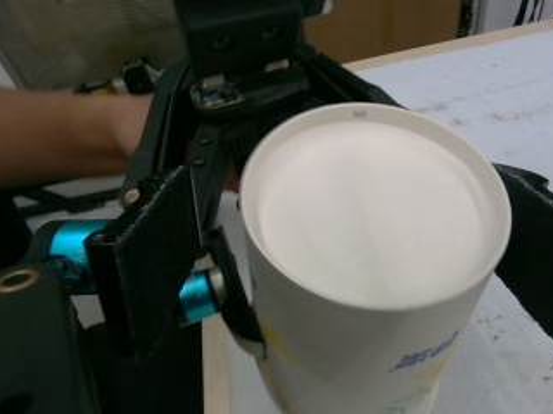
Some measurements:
Tell me the distance between the camera and the spot at column 9, row 366.
I'd say 5.2 cm.
What's the spatial distance between the spot at column 305, row 266 and the spot at column 536, row 197?
The distance is about 5.2 cm.
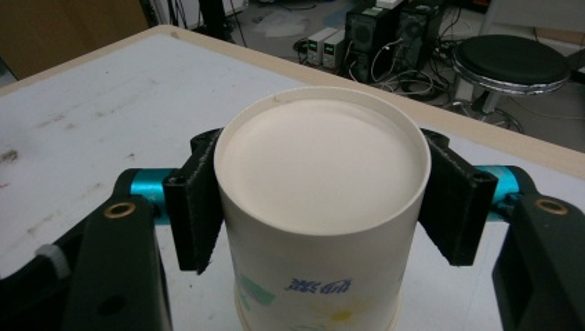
Tell me the distance between the camera and the spot at column 283, row 277.
I'd say 8.0 cm.
What's the spatial distance between the spot at column 283, row 277 and the spot at column 420, row 84?
The distance is about 179.6 cm.
